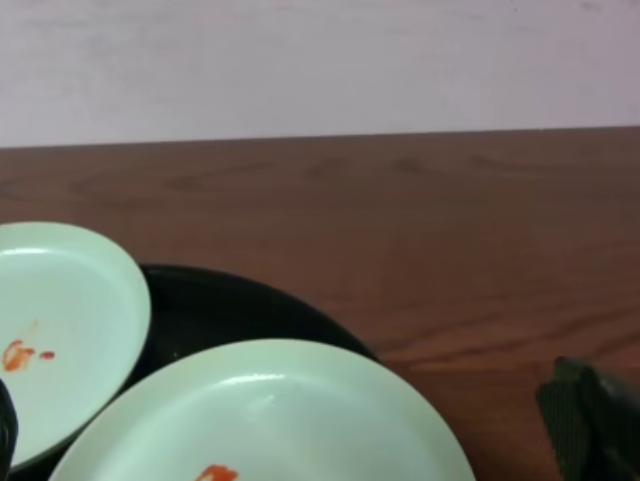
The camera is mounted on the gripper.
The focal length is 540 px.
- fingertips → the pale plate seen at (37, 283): 30.2 cm
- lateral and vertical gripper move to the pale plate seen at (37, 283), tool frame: 15.1 cm to the left / 11.9 cm down
